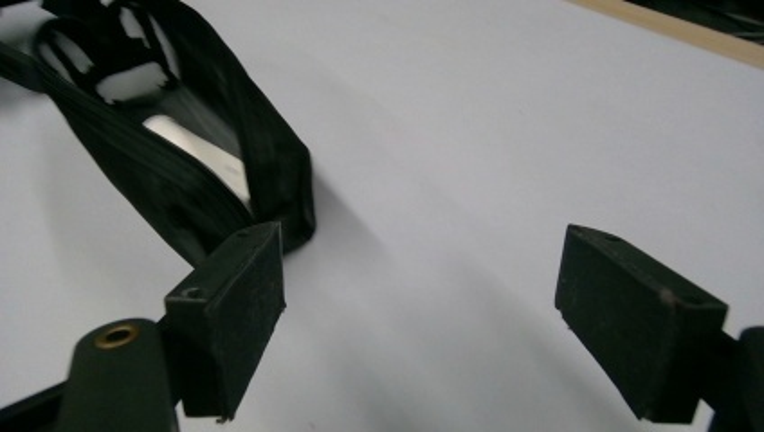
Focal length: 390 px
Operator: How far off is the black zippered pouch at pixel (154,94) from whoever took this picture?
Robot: Approx. 28.9cm.
